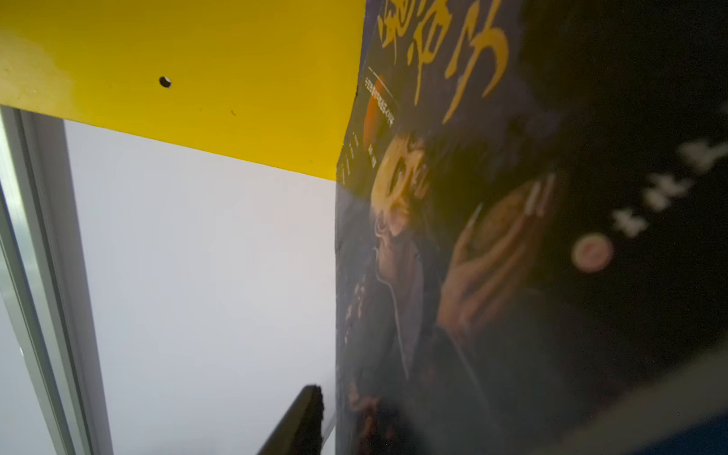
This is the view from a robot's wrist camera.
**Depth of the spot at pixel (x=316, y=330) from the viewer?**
46.7 cm

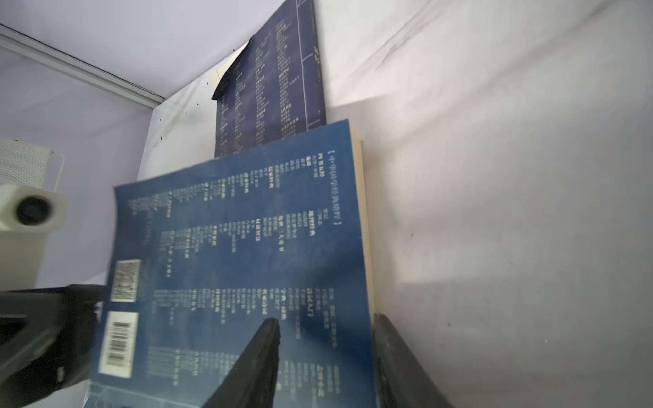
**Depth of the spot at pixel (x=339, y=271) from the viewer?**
9.9 cm

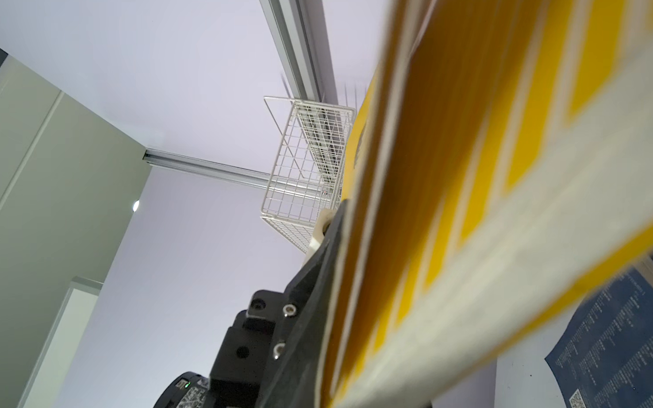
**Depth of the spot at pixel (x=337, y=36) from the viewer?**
31.2 cm

